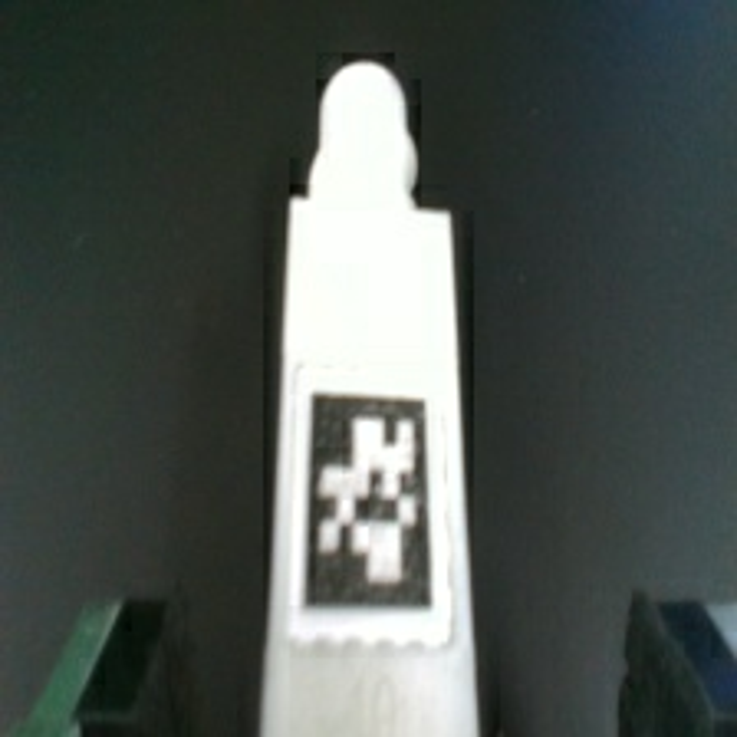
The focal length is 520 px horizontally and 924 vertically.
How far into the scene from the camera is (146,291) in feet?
0.399

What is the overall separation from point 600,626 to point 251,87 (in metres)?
0.115

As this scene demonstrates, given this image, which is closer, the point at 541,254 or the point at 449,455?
the point at 449,455

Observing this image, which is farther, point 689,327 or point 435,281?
point 689,327

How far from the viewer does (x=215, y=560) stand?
4.21 inches

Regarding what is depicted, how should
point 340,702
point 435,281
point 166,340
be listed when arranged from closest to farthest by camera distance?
point 340,702 < point 435,281 < point 166,340

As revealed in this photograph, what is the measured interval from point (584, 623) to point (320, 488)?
0.212ft

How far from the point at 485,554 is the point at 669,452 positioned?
1.97 inches

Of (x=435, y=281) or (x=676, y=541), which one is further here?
(x=676, y=541)

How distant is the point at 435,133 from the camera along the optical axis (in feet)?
0.478

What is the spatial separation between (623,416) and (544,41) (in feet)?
0.237

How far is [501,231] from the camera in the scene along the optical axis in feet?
0.456

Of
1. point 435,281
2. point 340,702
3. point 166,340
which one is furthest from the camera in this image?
point 166,340

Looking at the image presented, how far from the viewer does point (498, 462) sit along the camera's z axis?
120 mm

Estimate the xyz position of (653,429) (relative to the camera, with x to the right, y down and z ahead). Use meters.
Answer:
(0.068, 0.009, 0.127)

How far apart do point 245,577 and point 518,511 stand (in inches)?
2.37

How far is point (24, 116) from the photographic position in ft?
0.430

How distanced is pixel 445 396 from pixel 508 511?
0.120 feet

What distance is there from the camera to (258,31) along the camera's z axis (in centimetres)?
14.8

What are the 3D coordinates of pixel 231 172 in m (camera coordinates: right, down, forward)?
(-0.036, -0.027, 0.134)

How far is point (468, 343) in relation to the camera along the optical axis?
5.05 inches

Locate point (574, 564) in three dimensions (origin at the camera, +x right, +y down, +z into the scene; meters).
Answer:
(0.044, 0.025, 0.115)

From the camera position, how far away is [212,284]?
0.124 metres
